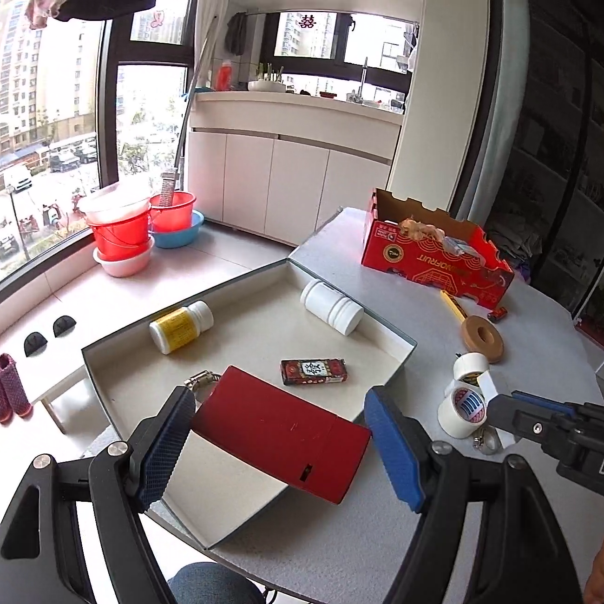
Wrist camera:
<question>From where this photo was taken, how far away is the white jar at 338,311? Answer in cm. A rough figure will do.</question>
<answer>31</answer>
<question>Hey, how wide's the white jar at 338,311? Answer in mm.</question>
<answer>37</answer>
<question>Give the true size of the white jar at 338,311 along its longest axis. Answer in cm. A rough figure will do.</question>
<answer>7</answer>
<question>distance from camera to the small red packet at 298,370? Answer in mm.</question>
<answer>272</answer>
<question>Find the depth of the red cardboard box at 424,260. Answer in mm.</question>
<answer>435</answer>
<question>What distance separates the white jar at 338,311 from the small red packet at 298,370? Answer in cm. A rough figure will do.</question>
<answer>9</answer>
